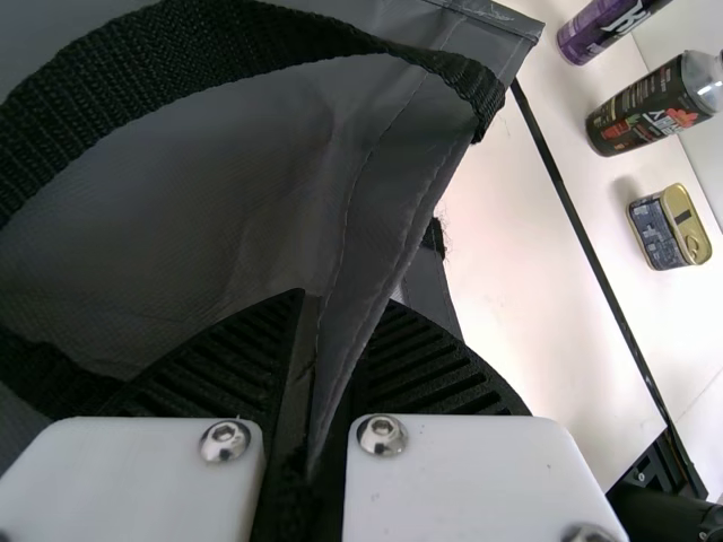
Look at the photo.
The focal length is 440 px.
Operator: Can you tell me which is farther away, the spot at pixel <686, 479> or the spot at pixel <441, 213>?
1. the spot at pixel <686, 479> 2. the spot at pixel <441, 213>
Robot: 1.
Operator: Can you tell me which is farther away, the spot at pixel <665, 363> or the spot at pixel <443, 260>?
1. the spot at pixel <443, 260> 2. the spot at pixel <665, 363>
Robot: 2.
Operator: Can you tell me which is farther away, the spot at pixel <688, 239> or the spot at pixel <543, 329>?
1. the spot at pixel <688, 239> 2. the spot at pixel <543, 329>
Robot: 1.
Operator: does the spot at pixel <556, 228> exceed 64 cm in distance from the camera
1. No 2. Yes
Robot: 1.
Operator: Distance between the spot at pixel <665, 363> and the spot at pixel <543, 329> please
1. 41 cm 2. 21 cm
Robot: 2.
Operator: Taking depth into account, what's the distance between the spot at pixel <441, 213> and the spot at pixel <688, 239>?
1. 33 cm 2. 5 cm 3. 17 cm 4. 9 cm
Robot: 1.
